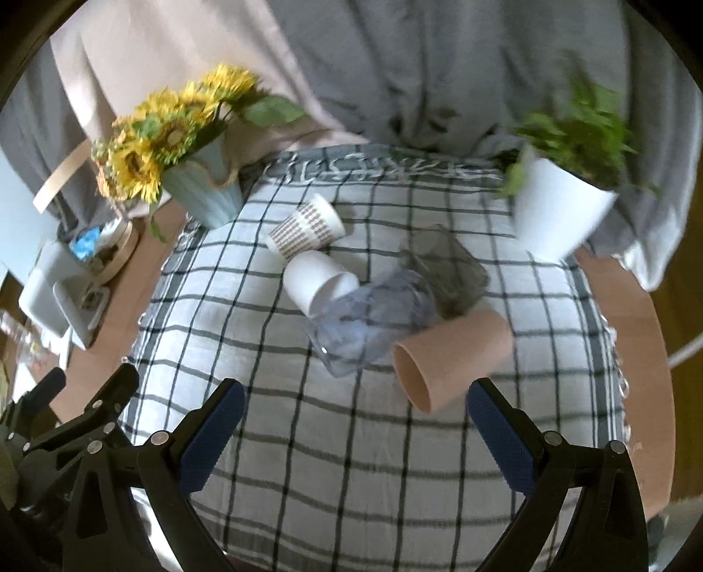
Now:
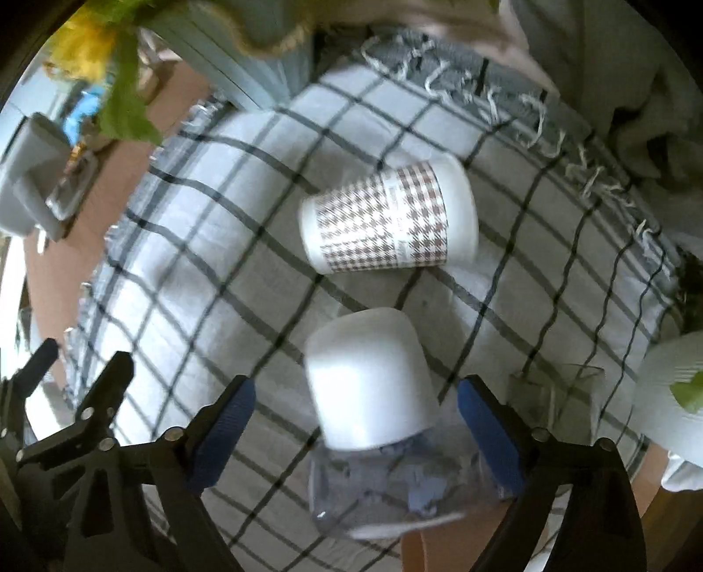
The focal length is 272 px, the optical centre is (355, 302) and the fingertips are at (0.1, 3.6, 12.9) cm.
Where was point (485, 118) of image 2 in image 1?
[337, 179]
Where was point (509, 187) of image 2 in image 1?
[359, 201]
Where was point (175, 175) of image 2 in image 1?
[182, 270]
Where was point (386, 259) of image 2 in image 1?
[307, 243]
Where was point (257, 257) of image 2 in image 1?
[248, 282]
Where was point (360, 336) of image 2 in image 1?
[303, 257]
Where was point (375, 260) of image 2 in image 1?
[301, 244]
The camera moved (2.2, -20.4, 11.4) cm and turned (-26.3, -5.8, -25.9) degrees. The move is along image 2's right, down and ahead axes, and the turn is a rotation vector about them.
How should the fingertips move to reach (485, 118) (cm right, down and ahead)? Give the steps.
Match in image 1: (337, 179)
Lens distortion: too large to triangulate
Estimated depth ~ 19.8 cm
Right of the camera ~ 12.8 cm
Down from the camera ~ -18.0 cm
From the fingertips = (right, down, depth) - fingertips = (12.8, -18.0, 19.8) - (0.1, 3.6, 12.9) = (12.7, -21.6, 6.9) cm
Between the fingers? no
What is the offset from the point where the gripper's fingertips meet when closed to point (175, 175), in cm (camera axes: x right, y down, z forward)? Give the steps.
Match in image 1: (182, 270)
Lens distortion: large, but it mostly cancels out here
With the camera's turn undone = (182, 270) rotated by (26.3, 5.8, 25.9) degrees = (248, 48)
Disparity in y = 48 - 175 = -127 px
Pixels from centre = 48 - 302 = -254 px
Depth = (focal length * move down - pixels from centre * move ahead) / disparity = (272 * (-20.4) - (-254) * 11.4) / (-127) = (-5548.8 - (-2895.6)) / (-127) = -2653.2 / (-127) = 20.9 cm
Right of the camera ~ -18.3 cm
Down from the camera ~ -12.9 cm
From the fingertips = (right, down, depth) - fingertips = (-18.3, -12.9, 20.9) - (0.1, 3.6, 12.9) = (-18.4, -16.5, 8.0) cm
Between the fingers? no
